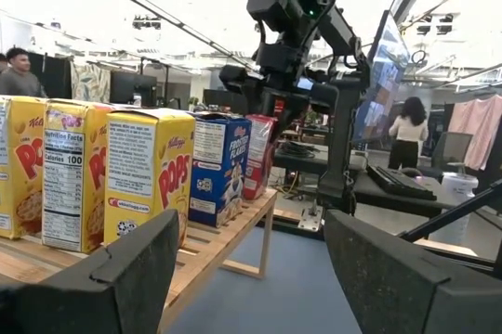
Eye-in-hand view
the rectangular cereal box near (75, 131) relative to gripper (centimetres) ... 12 to the left; 1 up; 12 forward
the blue cereal box near (221, 131) along-axis offset from the fingertips (centimetres) ... 21
EE vertical move in image to aim at the yellow box near (6, 115) ... up
fingertip approach offset of the yellow box near (6, 115) (centimetres) ... 14
